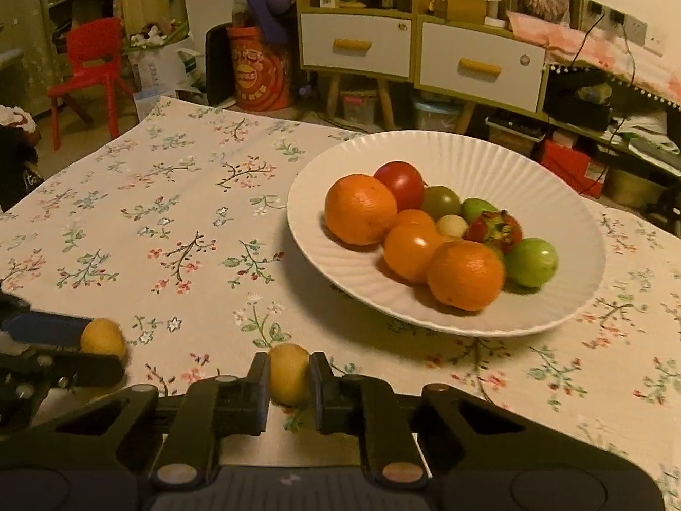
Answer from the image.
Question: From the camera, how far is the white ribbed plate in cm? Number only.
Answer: 22.1

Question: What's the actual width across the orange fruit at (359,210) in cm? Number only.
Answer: 3.2

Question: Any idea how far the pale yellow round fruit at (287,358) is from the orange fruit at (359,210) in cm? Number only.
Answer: 7.6

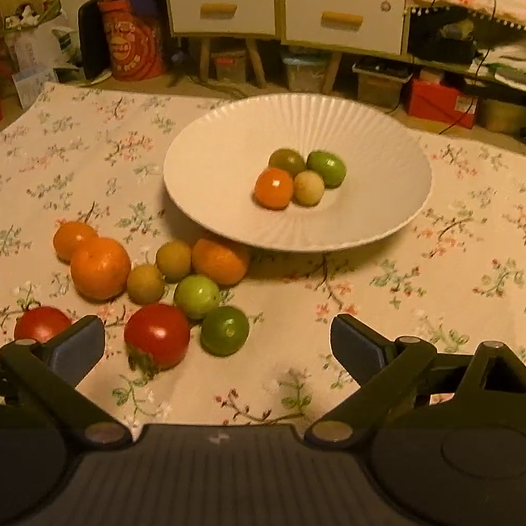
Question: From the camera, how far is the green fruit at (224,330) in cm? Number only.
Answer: 16.6

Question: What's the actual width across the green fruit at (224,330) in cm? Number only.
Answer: 2.2

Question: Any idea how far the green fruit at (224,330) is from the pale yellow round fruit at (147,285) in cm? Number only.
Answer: 5.2

